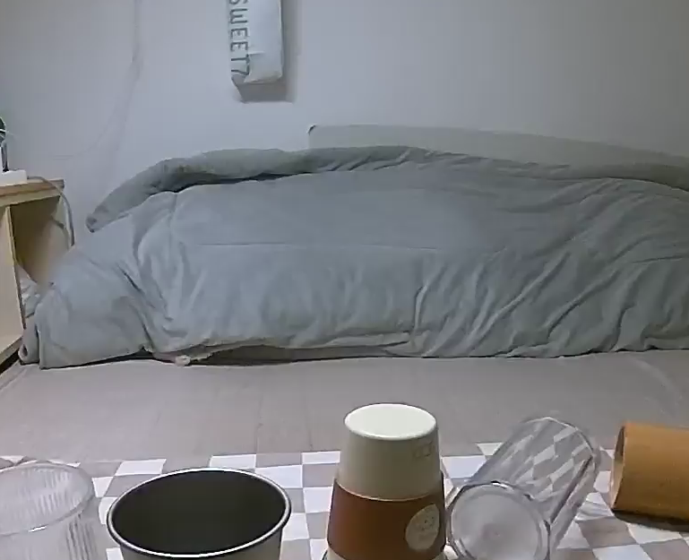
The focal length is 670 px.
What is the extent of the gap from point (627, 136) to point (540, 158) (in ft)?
0.89

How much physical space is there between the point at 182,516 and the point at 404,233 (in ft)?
3.19

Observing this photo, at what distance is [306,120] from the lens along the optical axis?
4.975ft

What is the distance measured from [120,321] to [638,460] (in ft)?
2.85

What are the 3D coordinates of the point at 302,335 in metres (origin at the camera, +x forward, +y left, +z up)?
(1.120, 0.070, -0.093)

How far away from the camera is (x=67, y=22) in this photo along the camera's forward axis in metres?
1.41

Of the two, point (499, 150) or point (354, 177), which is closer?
point (354, 177)

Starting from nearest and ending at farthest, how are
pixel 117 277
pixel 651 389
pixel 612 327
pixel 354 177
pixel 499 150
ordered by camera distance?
pixel 651 389 < pixel 117 277 < pixel 612 327 < pixel 354 177 < pixel 499 150

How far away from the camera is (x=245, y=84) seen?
148.6 cm

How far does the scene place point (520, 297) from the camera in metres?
1.20

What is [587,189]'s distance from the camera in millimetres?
1444

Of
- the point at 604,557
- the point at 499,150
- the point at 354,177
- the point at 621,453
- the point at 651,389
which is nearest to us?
the point at 604,557

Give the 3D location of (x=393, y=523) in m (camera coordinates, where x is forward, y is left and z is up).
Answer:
(0.370, -0.030, -0.140)

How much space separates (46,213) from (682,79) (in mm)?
1640

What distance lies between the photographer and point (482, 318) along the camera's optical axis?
1176 mm

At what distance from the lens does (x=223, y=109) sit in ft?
4.88

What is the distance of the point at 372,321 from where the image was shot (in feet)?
3.76

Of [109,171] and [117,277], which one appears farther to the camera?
[109,171]

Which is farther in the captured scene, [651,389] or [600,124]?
[600,124]

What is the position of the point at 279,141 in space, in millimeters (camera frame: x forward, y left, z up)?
(1517, 142, 324)

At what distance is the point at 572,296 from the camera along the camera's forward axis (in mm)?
1231

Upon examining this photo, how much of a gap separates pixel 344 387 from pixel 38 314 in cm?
52.6

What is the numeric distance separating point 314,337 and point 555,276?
48.0cm
